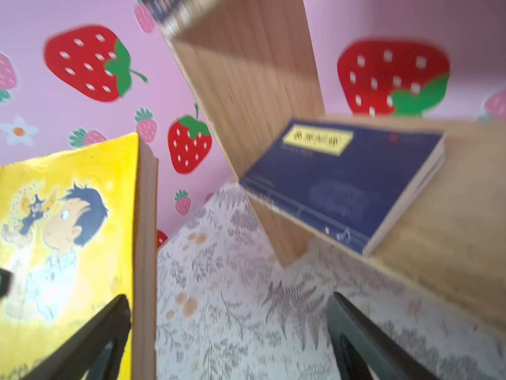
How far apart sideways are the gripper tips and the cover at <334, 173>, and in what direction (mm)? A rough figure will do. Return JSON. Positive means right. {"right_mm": 120}
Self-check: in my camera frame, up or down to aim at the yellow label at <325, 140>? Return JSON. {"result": "up"}
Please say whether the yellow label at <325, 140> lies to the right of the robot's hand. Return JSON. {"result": true}
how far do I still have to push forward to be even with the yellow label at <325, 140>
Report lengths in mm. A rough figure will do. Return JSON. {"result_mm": 207}
